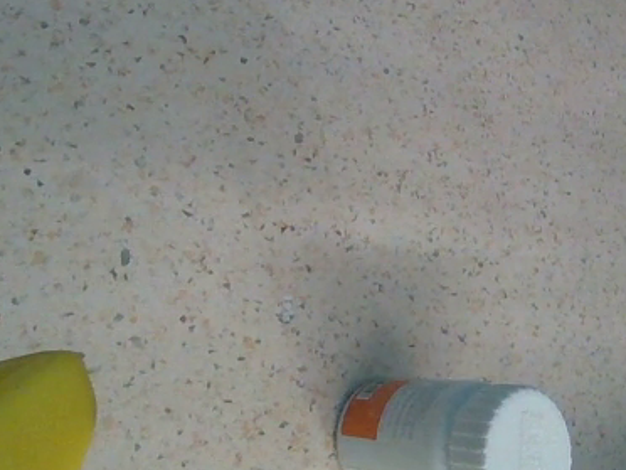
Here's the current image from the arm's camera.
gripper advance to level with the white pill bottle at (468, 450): 0.069 metres
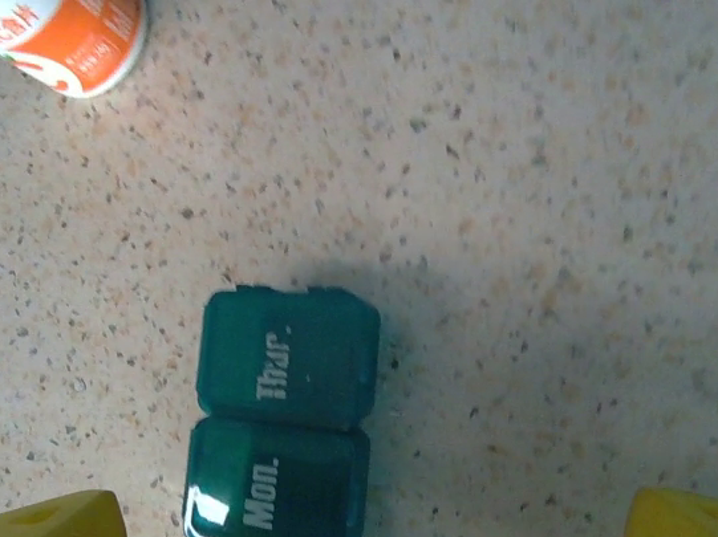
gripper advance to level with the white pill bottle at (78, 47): 0.098 metres
